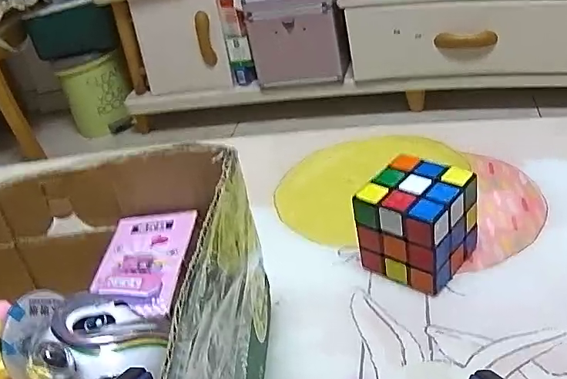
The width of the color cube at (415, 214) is 0.074 metres.
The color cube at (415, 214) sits 0.292 metres from the camera.
